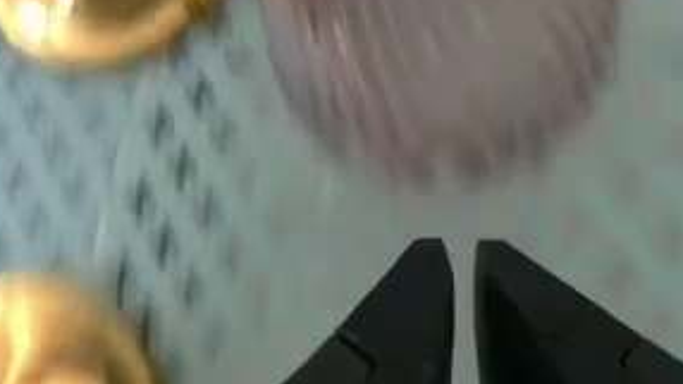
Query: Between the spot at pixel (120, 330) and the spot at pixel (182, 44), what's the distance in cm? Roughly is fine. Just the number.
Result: 6
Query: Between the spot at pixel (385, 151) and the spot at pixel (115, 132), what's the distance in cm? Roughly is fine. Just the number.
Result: 6
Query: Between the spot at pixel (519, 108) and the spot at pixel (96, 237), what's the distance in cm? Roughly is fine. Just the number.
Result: 9
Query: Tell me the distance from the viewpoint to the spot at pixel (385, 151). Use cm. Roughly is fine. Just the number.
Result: 14
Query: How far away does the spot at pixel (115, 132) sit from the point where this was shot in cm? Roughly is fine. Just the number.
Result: 17
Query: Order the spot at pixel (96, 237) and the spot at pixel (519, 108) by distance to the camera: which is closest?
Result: spot at pixel (519, 108)
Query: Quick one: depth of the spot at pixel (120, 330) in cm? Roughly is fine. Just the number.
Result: 15
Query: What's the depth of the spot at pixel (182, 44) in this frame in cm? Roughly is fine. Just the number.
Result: 17
